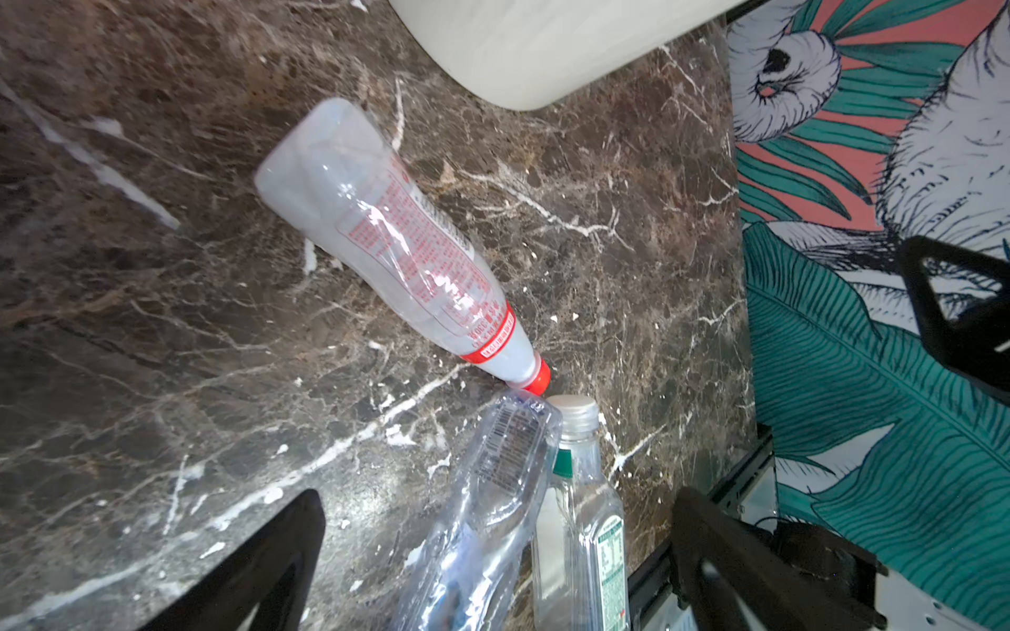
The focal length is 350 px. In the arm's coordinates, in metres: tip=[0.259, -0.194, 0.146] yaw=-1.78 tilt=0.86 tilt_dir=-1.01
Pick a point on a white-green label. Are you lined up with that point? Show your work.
White-green label: at (612, 533)
Where the gripper would land if it went straight down: (343, 422)
Offset right in the picture ≈ 0.162 m
Offset up in the picture ≈ -0.084 m
Picture right, in the arm's axes = (cos(yaw), sin(yaw)) = (cos(-1.78), sin(-1.78)) = (-0.208, -0.978)
Picture up, in the arm's axes = (-sin(yaw), cos(yaw)) = (0.978, -0.208)
Move = offset right × picture right + offset up × picture up = 0.162 × (-0.208, -0.978) + (-0.084) × (0.978, -0.208) = (-0.116, -0.141) m
New position = tip + move = (0.259, -0.194) + (-0.116, -0.141) = (0.143, -0.335) m
Distance to move = √((-0.116)² + (-0.141)²) = 0.183 m
Lined up (within 0.02 m)? 0.183 ≥ 0.02, so no
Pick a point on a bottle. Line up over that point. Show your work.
Bottle: at (334, 182)
Where the gripper would land if it went straight down: (343, 422)
Offset right in the picture ≈ -0.025 m
Offset up in the picture ≈ 0.101 m
Picture right, in the arm's axes = (cos(yaw), sin(yaw)) = (cos(-1.78), sin(-1.78)) = (-0.208, -0.978)
Picture up, in the arm's axes = (-sin(yaw), cos(yaw)) = (0.978, -0.208)
Move = offset right × picture right + offset up × picture up = -0.025 × (-0.208, -0.978) + 0.101 × (0.978, -0.208) = (0.104, 0.003) m
New position = tip + move = (0.259, -0.194) + (0.104, 0.003) = (0.363, -0.191) m
Distance to move = √(0.104² + 0.003²) = 0.104 m
Lined up to begin with (within 0.02 m)? 0.104 ≥ 0.02, so no
